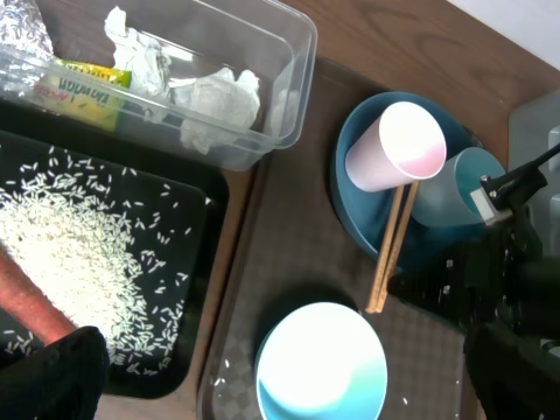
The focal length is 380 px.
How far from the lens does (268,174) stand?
38.7 cm

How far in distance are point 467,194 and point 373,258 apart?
0.11 metres

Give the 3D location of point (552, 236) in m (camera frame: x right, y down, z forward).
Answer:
(0.321, 0.031, 0.440)

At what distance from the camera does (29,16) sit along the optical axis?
1.017ft

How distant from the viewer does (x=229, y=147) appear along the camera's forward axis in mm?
323

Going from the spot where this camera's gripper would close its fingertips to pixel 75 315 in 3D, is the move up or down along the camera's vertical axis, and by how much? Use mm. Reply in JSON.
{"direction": "down", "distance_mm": 48}

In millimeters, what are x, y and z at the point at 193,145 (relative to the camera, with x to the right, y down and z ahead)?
(-76, -57, 333)

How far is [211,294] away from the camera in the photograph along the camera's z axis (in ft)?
1.11

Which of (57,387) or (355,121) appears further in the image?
(355,121)

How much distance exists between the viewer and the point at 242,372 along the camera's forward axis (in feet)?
1.09

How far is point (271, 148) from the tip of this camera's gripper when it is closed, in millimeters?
223

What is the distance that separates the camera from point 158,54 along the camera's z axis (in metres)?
0.32

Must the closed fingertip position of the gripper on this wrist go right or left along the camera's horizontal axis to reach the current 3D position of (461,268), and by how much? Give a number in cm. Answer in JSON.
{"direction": "right", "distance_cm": 12.8}

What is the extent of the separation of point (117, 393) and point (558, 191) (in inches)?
20.20

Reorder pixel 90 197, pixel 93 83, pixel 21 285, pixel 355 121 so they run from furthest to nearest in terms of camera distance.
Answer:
1. pixel 355 121
2. pixel 90 197
3. pixel 21 285
4. pixel 93 83

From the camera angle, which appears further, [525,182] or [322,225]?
[322,225]

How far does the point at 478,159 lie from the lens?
381 mm

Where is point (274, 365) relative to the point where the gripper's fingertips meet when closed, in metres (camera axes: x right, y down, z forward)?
(-0.005, 0.105, 0.243)

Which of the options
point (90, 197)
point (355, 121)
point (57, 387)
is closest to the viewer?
point (57, 387)

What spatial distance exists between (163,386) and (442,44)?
1.807 feet

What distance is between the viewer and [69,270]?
0.981 feet

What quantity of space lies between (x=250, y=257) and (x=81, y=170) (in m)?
0.17

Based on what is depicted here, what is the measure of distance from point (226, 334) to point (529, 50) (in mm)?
648

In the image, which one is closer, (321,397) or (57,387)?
(57,387)

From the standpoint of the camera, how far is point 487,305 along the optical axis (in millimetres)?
236

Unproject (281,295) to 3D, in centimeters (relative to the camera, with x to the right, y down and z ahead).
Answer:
(0.2, 8.2, 36.2)

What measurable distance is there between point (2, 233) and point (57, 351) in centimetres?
26.9
